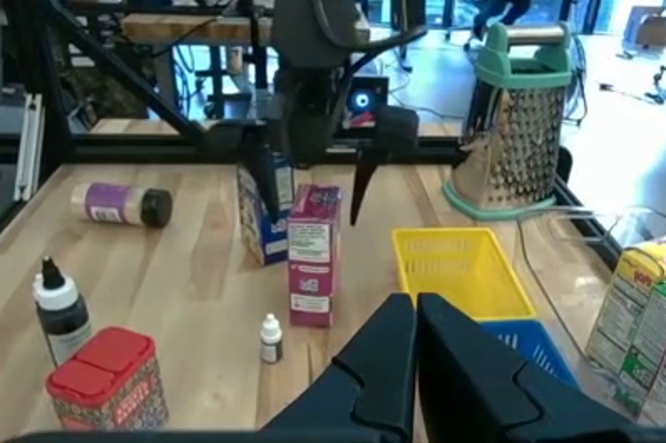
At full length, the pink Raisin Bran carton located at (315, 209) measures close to 0.134 meters.
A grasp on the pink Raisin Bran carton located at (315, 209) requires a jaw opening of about 0.044 meters.
